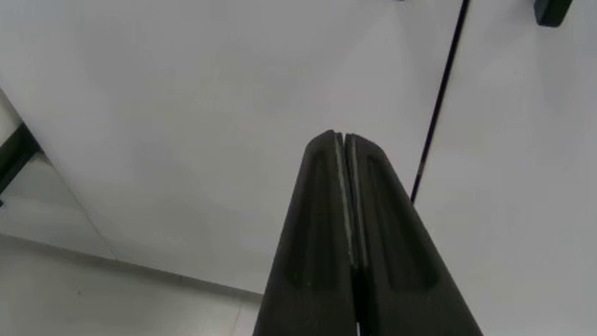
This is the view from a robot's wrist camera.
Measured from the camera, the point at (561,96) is 0.272 m away.
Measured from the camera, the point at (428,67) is 0.279 m away.
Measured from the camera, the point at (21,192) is 0.557 m away.
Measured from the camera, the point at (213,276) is 0.593 m away.
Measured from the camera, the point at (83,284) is 0.723 m away.
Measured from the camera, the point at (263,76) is 0.317 m away.
